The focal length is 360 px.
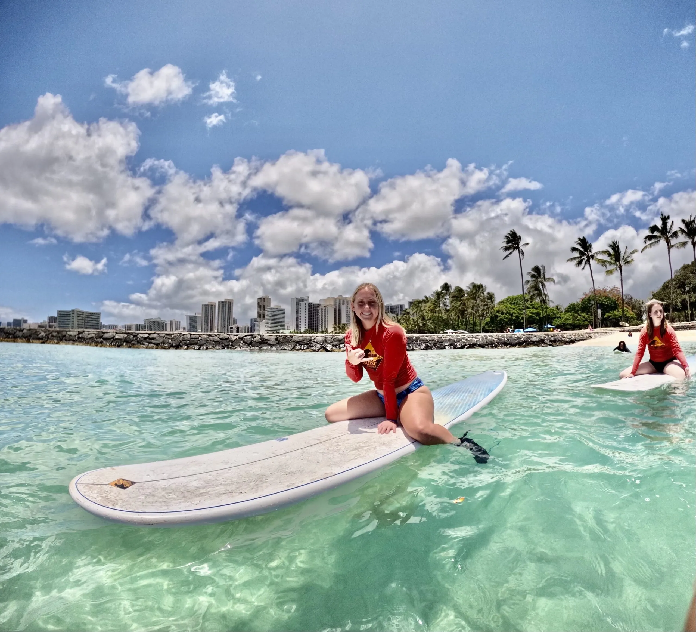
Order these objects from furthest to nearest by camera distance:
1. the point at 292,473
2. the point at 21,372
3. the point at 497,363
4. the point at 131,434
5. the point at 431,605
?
1. the point at 497,363
2. the point at 21,372
3. the point at 131,434
4. the point at 292,473
5. the point at 431,605

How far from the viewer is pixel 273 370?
12469 millimetres

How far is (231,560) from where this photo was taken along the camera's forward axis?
187 centimetres

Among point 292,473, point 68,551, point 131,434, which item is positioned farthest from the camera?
point 131,434

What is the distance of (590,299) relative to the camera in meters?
47.9

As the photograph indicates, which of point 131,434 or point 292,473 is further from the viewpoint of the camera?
point 131,434

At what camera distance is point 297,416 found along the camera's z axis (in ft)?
16.6

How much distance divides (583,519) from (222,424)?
3.94 meters

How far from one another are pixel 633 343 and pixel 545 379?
18.4 m

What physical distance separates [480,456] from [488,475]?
33 centimetres

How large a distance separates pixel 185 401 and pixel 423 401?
4.67 metres

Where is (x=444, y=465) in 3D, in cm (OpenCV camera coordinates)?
(80, 123, 300)

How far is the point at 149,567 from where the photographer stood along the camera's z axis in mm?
1825

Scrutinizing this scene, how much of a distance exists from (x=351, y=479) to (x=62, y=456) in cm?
293

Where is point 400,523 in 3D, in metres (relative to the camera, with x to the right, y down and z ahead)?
(0.31, 1.24, 2.18)

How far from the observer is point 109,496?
7.22 ft

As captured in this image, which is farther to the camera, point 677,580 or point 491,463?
point 491,463

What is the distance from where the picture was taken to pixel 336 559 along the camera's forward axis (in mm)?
1873

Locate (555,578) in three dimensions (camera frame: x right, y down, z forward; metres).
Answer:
(0.96, 1.22, 1.69)

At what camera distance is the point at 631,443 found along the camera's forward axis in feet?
11.1

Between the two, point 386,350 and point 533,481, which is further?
point 386,350

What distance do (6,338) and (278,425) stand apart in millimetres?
48688

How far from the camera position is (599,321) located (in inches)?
1773
